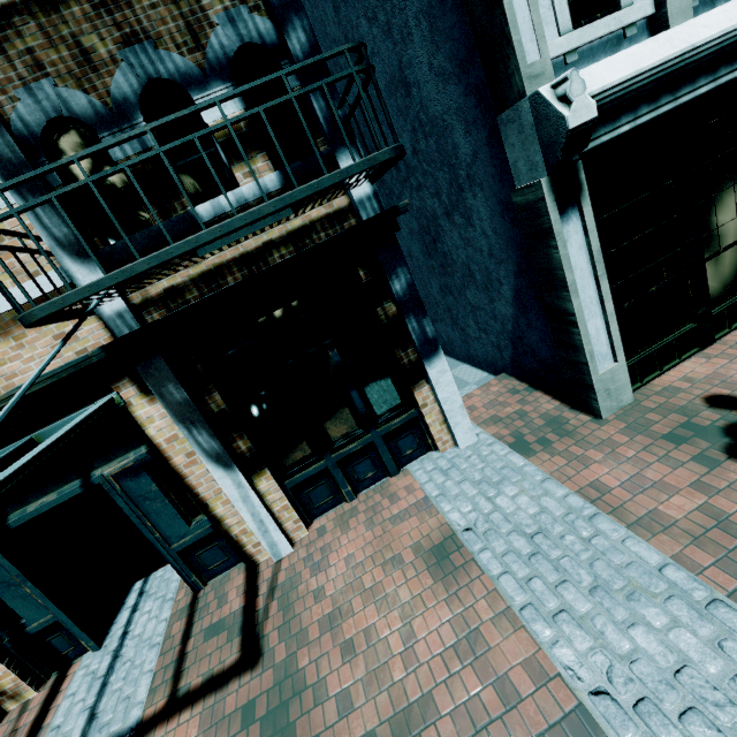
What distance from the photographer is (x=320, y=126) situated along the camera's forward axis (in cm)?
402

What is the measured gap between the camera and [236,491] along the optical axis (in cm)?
462

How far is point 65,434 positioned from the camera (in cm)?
312

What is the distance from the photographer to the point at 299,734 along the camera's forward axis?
3029 millimetres

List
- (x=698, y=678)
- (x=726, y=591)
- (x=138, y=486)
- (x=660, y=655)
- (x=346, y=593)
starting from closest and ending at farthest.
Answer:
(x=698, y=678) < (x=660, y=655) < (x=726, y=591) < (x=346, y=593) < (x=138, y=486)

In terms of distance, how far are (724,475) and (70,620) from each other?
7.56 meters

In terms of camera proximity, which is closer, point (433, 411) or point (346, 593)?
point (346, 593)

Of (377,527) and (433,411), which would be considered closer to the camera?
(377,527)

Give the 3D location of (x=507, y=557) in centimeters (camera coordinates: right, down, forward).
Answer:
(135, 184, 359)

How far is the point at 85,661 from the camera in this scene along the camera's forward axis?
4809mm

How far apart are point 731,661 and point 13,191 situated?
6675 millimetres

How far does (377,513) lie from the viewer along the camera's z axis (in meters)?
4.98

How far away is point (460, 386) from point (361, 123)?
219 inches

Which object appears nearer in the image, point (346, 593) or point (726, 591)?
point (726, 591)

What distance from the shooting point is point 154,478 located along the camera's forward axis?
185 inches

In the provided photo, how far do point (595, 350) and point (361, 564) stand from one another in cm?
381

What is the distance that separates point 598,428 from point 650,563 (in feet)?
6.21

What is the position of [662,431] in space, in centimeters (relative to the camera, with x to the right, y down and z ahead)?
(332, 71, 415)

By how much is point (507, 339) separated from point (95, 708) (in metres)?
7.18

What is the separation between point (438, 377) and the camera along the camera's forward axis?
5000mm

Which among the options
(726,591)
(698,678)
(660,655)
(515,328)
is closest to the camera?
(698,678)

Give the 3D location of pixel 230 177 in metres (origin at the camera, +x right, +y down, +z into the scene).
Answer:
(-1.54, -2.13, 4.12)

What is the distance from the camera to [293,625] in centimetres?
397
